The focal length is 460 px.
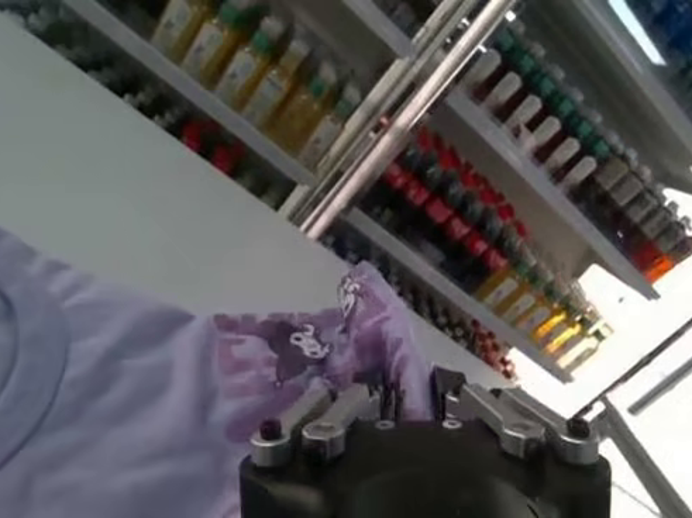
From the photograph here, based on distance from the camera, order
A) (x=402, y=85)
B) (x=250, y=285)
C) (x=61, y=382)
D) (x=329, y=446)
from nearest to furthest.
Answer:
1. (x=329, y=446)
2. (x=61, y=382)
3. (x=250, y=285)
4. (x=402, y=85)

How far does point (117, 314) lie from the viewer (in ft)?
0.916

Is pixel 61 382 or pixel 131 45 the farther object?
pixel 131 45

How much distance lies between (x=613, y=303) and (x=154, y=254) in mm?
1634

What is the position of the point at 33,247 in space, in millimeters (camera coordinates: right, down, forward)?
(-184, -7, 288)

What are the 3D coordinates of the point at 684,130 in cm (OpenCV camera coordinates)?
(85.2, -32.5, 109.1)

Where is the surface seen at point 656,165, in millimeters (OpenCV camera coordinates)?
(1018, -308, 1431)

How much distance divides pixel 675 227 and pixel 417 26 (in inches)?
34.34

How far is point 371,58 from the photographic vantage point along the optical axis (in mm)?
1269

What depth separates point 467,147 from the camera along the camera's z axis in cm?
135.2

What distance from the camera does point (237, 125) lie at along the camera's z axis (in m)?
0.983

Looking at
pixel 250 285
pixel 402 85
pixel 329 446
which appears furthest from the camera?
pixel 402 85

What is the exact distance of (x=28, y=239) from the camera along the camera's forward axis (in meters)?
0.289

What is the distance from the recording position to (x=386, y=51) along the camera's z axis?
1.254 m

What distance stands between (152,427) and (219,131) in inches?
39.74

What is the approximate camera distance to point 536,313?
1.235 m

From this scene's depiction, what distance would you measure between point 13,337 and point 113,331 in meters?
0.046

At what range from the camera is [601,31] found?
0.969 meters

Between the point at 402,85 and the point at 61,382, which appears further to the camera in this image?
the point at 402,85

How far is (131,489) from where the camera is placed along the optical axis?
216 mm

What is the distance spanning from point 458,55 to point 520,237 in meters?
0.499

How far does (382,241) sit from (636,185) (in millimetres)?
677

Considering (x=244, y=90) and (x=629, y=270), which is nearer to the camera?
(x=244, y=90)
